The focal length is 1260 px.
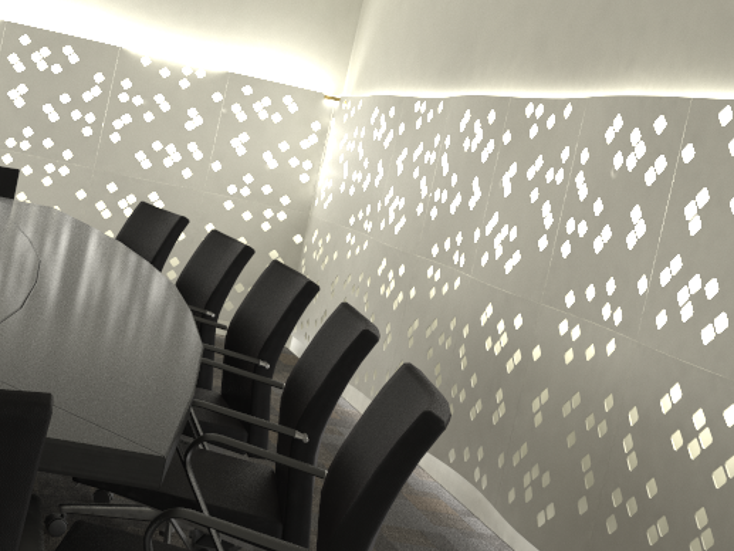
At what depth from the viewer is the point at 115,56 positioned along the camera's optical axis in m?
6.39

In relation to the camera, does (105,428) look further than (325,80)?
No

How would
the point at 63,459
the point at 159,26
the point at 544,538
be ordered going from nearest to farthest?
the point at 63,459 < the point at 544,538 < the point at 159,26

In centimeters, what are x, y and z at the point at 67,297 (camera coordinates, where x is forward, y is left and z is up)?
(255, 62, -5)

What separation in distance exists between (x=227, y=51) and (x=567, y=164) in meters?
3.15

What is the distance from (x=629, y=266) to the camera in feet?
11.6

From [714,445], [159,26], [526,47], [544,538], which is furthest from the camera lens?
[159,26]

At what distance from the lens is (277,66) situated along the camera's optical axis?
267 inches

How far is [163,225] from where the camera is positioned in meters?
4.44

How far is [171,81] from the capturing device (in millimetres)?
6506

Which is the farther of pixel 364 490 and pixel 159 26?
pixel 159 26

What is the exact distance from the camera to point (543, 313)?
3.96 m

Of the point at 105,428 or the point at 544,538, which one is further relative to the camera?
the point at 544,538

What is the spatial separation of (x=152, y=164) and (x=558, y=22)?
2.78 meters

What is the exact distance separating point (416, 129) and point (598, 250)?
5.72 ft

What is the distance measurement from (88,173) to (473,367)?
2867 millimetres

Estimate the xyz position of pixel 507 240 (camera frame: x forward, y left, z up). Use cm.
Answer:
(427, -46, 12)

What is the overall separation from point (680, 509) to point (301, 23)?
430 cm

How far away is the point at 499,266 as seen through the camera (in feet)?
14.1

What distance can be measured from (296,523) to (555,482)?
1.47m

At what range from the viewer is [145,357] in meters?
2.10

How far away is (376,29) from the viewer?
6504 mm

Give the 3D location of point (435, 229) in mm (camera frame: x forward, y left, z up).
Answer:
(4990, -264, 183)
